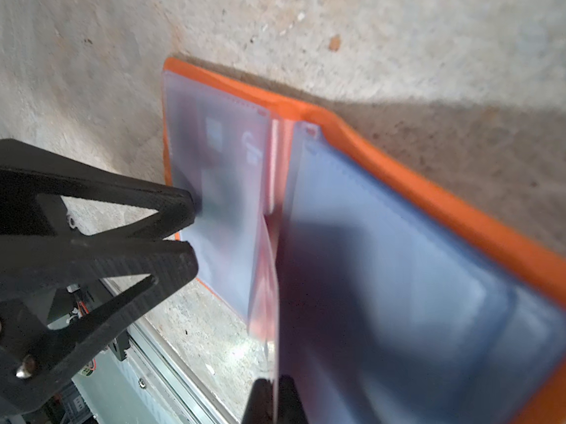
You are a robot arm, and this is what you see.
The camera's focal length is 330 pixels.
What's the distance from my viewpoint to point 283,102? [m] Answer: 0.100 m.
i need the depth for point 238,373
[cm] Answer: 18.7 cm.
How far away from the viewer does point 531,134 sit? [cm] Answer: 6.7 cm.
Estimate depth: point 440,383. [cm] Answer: 8.4 cm.
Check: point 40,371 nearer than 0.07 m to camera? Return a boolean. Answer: False
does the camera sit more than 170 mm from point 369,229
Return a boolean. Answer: False
